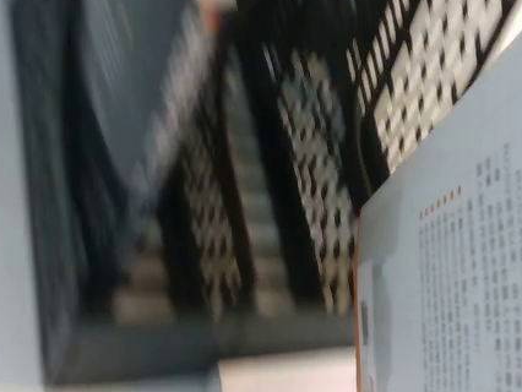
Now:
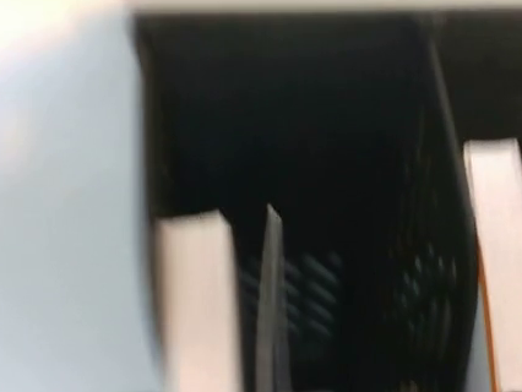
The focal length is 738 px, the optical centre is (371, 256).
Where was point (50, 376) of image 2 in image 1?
out of view
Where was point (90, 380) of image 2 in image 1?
out of view
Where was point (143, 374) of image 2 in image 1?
out of view
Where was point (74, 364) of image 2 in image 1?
out of view
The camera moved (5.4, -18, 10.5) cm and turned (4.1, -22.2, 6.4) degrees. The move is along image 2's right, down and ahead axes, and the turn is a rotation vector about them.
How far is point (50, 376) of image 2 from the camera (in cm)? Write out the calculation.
In image 1: out of view, so can't triangulate
Depth ~ 44.2 cm
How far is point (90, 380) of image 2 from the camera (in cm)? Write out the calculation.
In image 1: out of view, so can't triangulate
Depth ~ 45.3 cm
